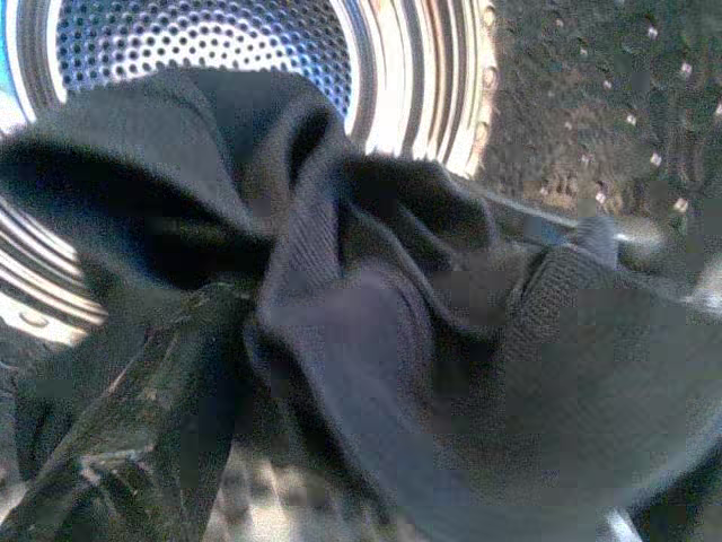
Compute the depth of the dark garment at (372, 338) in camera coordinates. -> 0.079m.
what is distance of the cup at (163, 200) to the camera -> Can't see any cup.
